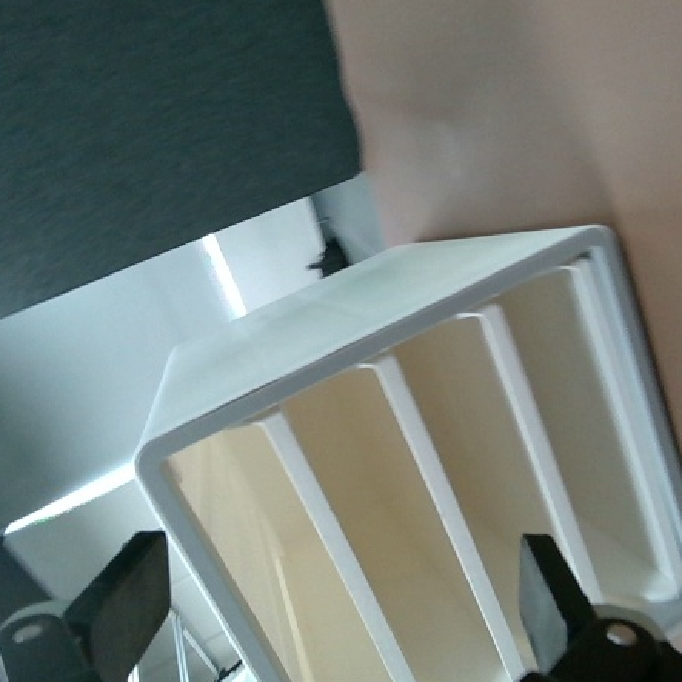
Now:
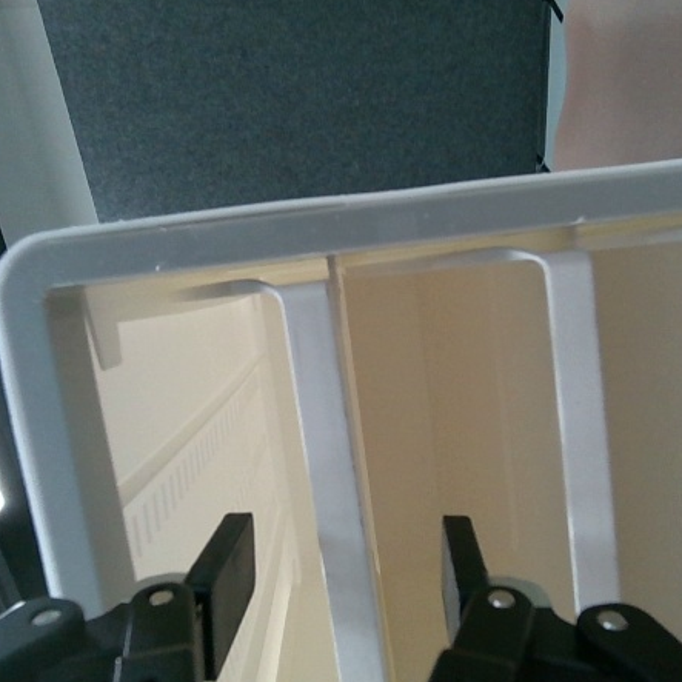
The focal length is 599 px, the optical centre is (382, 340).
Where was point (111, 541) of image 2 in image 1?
[217, 558]
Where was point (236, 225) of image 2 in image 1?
[237, 404]
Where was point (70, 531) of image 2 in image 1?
[201, 560]
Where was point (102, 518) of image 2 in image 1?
[210, 549]
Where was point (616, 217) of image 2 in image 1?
[399, 341]
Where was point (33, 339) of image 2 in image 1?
[159, 484]
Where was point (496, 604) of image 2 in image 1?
on the gripper
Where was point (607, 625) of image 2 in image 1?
on the gripper
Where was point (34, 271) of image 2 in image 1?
[152, 455]
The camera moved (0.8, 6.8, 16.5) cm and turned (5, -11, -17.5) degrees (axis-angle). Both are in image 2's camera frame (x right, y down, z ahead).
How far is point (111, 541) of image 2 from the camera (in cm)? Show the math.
Match in image 1: (217, 558)
Lens distortion: small
Without the rotation = (217, 558) rotated by (-5, 11, 17.5) degrees = (267, 565)
Disparity in x = 267 − 111 = 156 px
Pixels from centre = 267 − 382 = -115 px
Depth = (focal length × move right − pixels from centre × move ahead) ÷ disparity = (599 × 0.8 − (-115) × 16.5) ÷ 156 = (479.2 − (-1897.5)) ÷ 156 = 2376.7 ÷ 156 = 15.2 cm
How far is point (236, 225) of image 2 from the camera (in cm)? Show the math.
Match in image 1: (237, 404)
Lens distortion: small
Without the rotation = (237, 404) rotated by (-5, 11, 17.5) degrees = (332, 425)
Disparity in y = 425 − 225 = 200 px
Pixels from centre = 425 − 340 = 85 px
Depth = (focal length × move down − pixels from centre × move ahead) ÷ disparity = (599 × 6.8 − 85 × 16.5) ÷ 200 = (4073.2 − 1402.5) ÷ 200 = 2670.7 ÷ 200 = 13.4 cm
